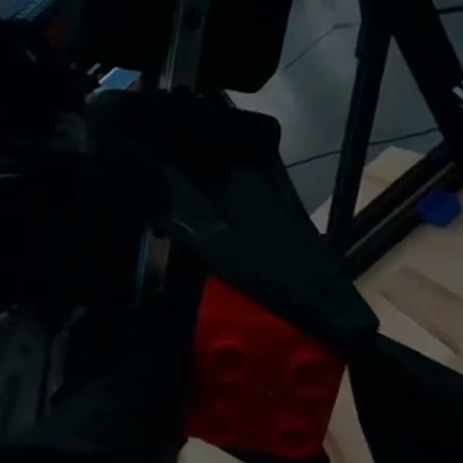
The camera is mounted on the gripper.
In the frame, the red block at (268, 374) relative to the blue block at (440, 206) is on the left.
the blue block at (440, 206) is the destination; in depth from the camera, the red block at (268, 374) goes farther
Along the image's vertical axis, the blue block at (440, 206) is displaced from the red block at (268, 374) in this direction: up.
